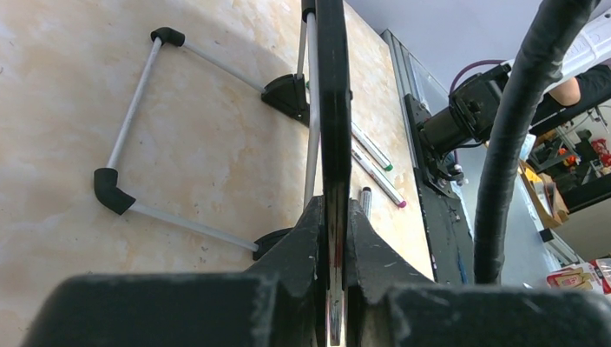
Operator: Tell me how far into the scene point (54, 343) sits, measured from the camera.
A) 2.2 cm B) 1.4 cm C) 3.4 cm
Robot: C
Operator: How far does point (590, 330) sit from point (109, 209)?
A) 21.0 cm B) 5.7 cm C) 11.0 cm D) 3.0 cm
Robot: A
Operator: From where the camera stands, is point (590, 330) or point (46, 196) closer?
A) point (590, 330) B) point (46, 196)
Robot: A
Operator: what is the distance from camera to point (121, 252) minus the distance to point (339, 98)
A) 22.0 cm B) 12.6 cm
Robot: B
